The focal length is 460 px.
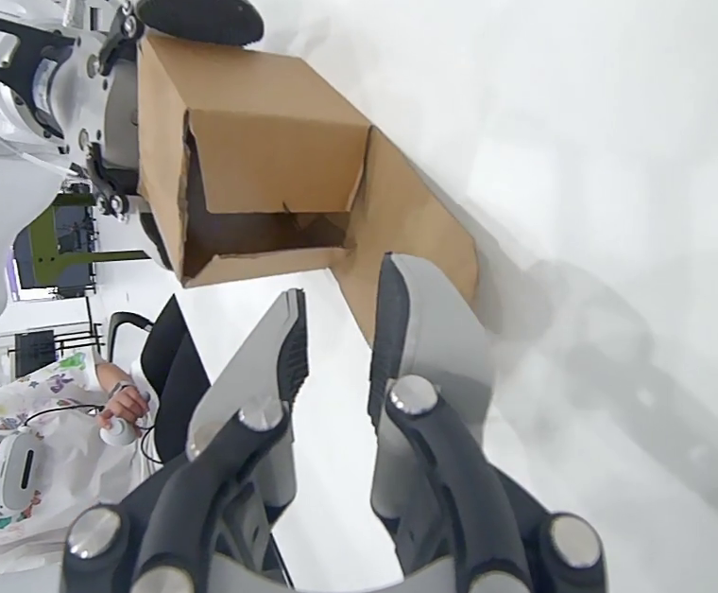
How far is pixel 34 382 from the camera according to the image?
101.9cm

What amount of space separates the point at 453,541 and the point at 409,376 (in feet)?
0.098

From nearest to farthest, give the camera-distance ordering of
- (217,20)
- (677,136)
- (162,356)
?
(677,136) → (217,20) → (162,356)

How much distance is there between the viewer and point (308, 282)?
0.270 metres

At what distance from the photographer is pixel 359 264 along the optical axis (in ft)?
0.702

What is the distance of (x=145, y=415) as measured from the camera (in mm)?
921

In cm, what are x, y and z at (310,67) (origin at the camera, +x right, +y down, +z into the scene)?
(-2.6, -11.6, 22.5)

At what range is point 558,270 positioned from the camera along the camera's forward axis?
0.132 metres

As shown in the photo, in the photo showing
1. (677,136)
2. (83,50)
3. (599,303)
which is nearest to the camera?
(677,136)

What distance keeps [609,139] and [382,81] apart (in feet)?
0.342

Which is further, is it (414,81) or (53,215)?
(53,215)

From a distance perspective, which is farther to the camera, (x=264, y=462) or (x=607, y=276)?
(x=607, y=276)

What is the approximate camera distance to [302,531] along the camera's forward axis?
0.344m

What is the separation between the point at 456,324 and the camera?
0.315 ft

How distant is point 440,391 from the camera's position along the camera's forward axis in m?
0.092

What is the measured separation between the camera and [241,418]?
0.081m

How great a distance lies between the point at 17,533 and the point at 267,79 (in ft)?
3.650

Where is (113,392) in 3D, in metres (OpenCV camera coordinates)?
(-0.536, 0.206, 0.960)

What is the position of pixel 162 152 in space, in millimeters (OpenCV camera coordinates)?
(-83, -60, 185)

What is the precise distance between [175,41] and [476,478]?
0.211 meters

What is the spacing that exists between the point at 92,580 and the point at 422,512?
0.052 metres

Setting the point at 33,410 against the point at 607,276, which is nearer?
the point at 607,276

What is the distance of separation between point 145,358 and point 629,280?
1028mm
